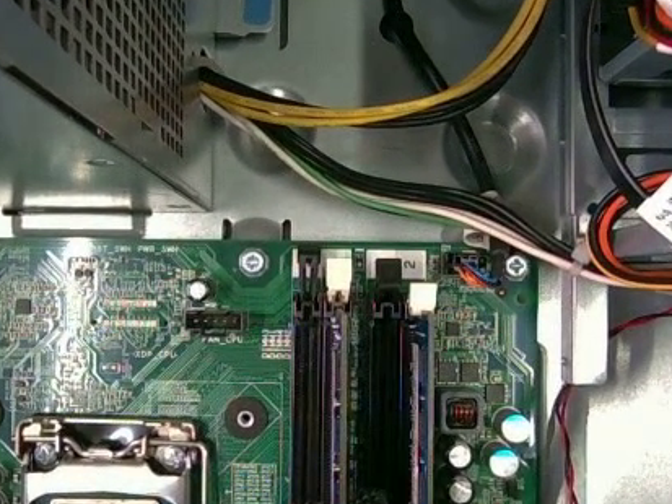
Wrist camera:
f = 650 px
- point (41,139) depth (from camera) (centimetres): 10
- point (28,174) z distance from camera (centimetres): 13
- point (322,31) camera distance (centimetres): 19
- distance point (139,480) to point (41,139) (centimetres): 11
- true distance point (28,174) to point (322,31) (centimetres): 10
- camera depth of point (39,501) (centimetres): 17
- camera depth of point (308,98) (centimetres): 19
